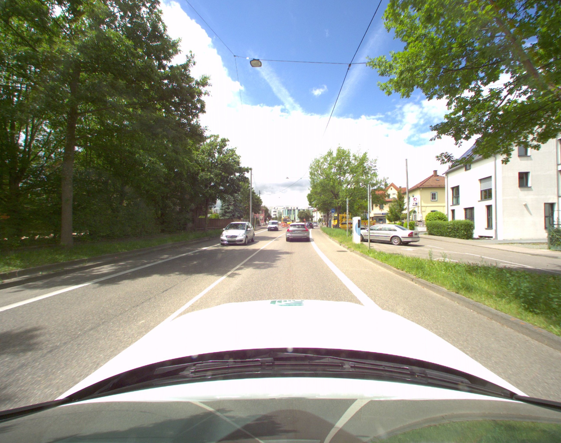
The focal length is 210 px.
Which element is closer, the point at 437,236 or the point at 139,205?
the point at 139,205

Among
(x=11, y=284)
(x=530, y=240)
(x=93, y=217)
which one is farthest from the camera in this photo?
(x=530, y=240)

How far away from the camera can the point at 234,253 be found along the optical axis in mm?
10424

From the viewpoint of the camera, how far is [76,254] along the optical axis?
7854 millimetres

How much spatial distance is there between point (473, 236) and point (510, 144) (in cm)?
1897

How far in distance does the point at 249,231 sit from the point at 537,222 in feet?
82.6

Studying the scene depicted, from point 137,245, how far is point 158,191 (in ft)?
22.9

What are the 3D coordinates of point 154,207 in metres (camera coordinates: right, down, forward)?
(-11.01, -1.08, 17.74)

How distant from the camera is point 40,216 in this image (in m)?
10.7

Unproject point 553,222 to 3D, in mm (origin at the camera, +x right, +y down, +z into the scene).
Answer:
(15882, 120, 12364)

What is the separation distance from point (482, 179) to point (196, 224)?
103 ft

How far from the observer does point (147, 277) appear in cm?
596

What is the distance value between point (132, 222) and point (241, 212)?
98.1 feet

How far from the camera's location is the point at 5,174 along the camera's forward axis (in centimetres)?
891

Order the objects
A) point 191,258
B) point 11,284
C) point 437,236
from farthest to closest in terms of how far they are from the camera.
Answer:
point 437,236, point 191,258, point 11,284

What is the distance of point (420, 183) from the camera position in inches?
1544

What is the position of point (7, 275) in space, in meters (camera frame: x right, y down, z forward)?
(-7.06, 1.38, 5.34)

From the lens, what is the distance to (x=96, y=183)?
13.8 metres

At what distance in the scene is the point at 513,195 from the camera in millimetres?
18955

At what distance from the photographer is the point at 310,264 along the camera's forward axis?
753cm

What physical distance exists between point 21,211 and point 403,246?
20608 millimetres

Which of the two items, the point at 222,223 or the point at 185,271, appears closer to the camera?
the point at 185,271

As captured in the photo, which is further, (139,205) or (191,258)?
(139,205)
